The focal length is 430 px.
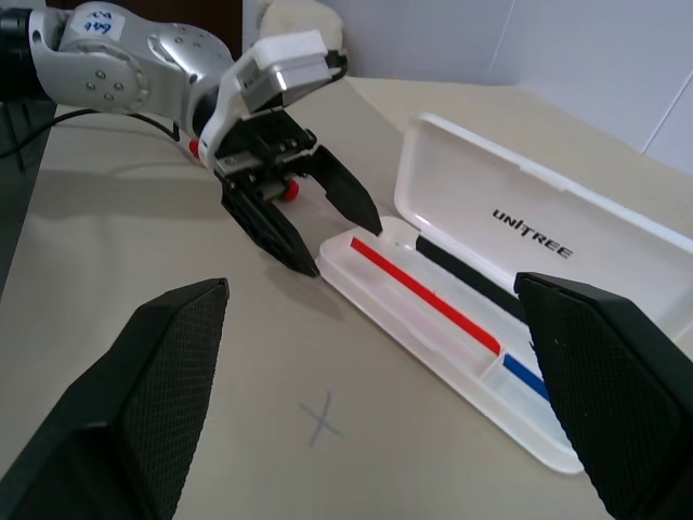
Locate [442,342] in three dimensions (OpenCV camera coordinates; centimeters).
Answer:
(6.1, 5.0, 25.6)

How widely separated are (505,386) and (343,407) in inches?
3.60

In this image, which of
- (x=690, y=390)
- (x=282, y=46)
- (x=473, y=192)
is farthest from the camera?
(x=473, y=192)

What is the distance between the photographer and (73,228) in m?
0.307

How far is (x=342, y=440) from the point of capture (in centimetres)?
20.8

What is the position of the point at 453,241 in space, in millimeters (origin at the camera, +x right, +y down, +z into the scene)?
(84, -14, 319)

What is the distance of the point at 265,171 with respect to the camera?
0.278m

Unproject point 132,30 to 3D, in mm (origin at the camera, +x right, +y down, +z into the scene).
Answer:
(-132, -146, 268)

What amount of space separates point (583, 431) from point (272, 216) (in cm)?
21.2

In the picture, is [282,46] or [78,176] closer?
[282,46]

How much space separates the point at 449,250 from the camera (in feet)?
1.039

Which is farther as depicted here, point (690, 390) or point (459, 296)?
point (459, 296)

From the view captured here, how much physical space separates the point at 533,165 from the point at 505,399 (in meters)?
0.134

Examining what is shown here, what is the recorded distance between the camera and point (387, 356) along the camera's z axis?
0.824 feet

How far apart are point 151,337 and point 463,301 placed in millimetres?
250

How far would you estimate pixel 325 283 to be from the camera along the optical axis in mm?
295

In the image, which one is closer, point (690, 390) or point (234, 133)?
point (690, 390)

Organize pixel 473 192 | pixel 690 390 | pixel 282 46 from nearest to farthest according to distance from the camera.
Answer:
pixel 690 390 < pixel 282 46 < pixel 473 192

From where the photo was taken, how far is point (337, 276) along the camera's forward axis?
29.1cm

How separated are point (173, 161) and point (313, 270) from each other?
0.214 metres

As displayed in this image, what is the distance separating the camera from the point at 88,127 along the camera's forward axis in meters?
0.423

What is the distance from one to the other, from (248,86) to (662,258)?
0.233 metres

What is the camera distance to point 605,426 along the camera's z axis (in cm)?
7.2
